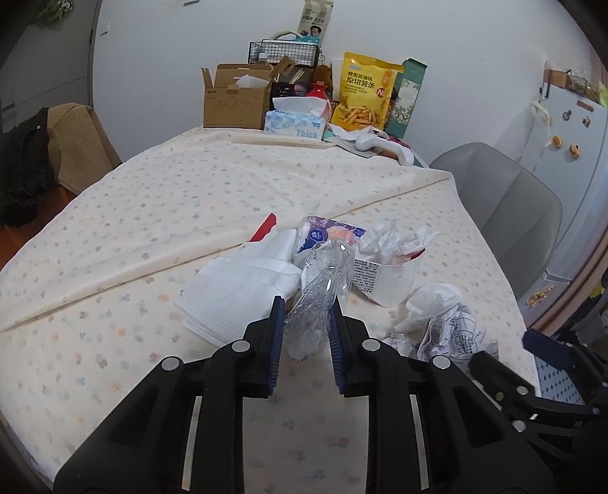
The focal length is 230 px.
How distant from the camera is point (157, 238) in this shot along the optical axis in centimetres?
21.1

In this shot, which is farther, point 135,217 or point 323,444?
point 135,217

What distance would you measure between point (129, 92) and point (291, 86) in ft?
3.222

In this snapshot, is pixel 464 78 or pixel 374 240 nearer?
pixel 374 240

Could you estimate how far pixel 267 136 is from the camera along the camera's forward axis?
0.453 metres

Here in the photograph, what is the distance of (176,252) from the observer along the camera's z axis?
0.191m

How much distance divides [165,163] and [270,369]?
0.400 m

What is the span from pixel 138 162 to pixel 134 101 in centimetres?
105.0

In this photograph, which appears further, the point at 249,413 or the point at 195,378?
the point at 249,413

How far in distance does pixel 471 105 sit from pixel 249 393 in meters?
1.247

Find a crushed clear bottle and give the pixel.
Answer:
(323, 281)

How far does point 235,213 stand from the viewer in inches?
10.40

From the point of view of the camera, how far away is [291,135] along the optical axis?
50.1cm

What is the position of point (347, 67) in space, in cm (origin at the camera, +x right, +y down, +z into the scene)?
(14.6, -59.4, 61.7)

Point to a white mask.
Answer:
(243, 289)

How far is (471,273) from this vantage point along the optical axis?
0.844 ft

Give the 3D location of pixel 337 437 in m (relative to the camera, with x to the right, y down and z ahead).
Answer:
(0.021, 0.125, 0.111)

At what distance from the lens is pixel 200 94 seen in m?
0.858

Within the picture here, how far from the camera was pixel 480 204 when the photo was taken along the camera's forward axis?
1.810 ft
